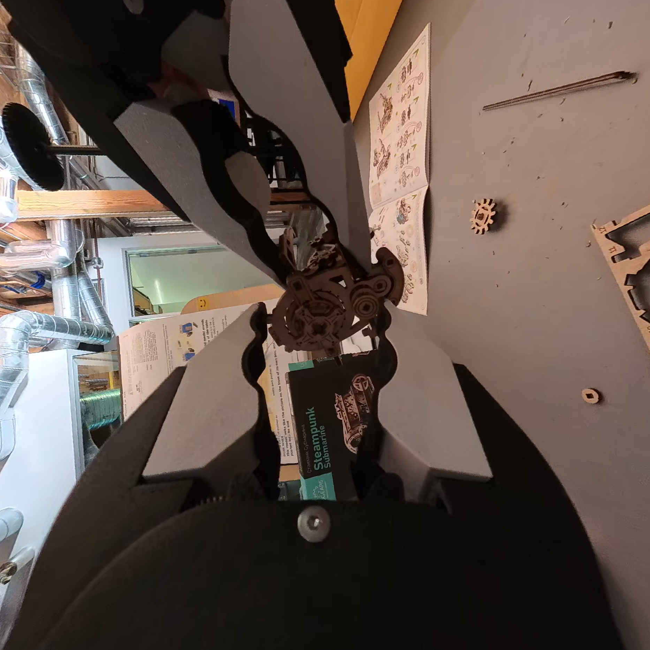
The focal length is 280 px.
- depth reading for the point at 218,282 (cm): 461.2
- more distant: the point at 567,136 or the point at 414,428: point at 567,136
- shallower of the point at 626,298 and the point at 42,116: point at 626,298
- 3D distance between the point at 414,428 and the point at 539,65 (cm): 27.7
